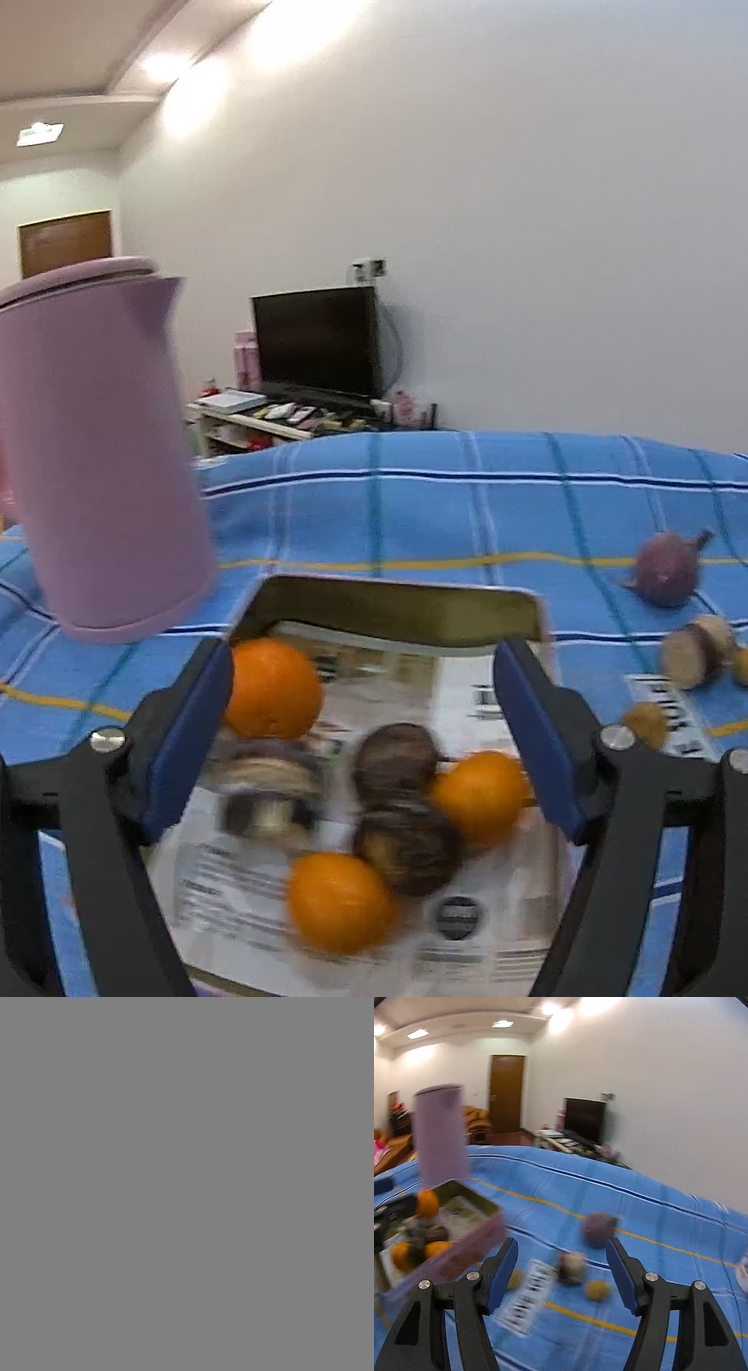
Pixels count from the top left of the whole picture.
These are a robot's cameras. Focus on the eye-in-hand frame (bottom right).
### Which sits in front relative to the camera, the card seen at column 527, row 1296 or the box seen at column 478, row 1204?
the card

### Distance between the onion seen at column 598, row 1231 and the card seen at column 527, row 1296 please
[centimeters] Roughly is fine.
approx. 12 cm

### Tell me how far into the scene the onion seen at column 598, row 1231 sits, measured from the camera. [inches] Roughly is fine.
approx. 9 in

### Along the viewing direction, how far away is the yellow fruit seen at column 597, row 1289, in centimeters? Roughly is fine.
approx. 17 cm

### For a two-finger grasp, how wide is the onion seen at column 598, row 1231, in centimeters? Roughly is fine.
approx. 5 cm

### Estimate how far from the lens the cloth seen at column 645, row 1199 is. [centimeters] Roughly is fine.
approx. 30 cm

